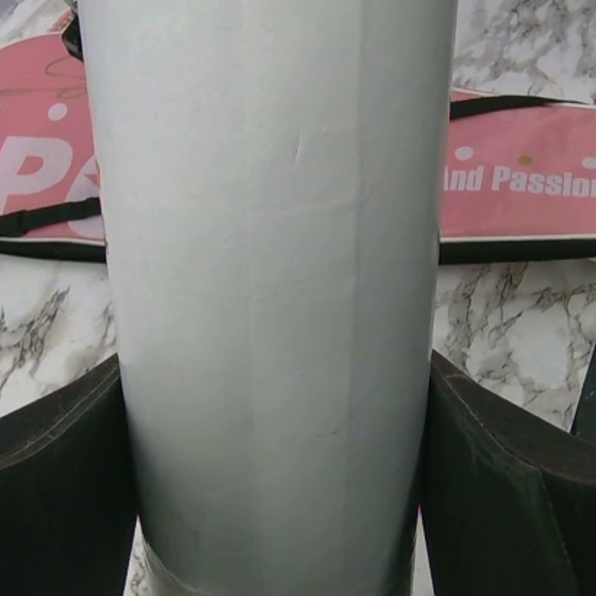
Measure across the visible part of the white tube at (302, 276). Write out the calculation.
True size ≈ 5.5 cm
Endpoints: (110, 276), (434, 276)
Apparent size = 434 − 110 = 324 px
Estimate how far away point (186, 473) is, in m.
0.09
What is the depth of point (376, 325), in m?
0.09
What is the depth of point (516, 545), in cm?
7.0
